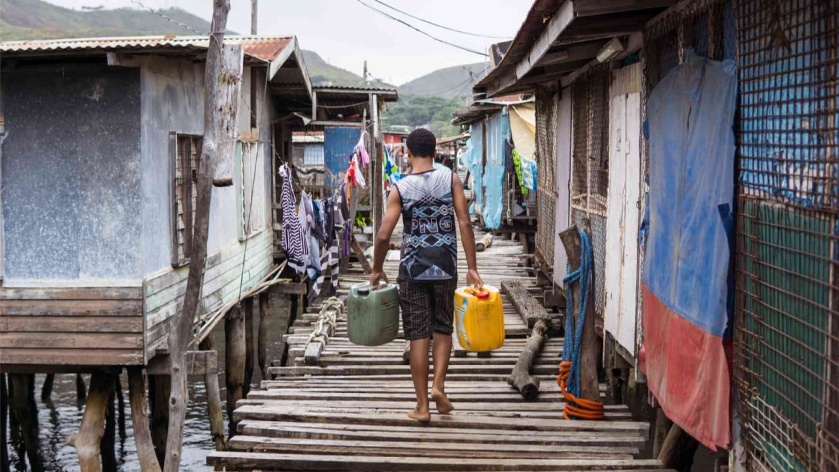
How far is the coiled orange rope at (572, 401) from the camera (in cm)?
529.7
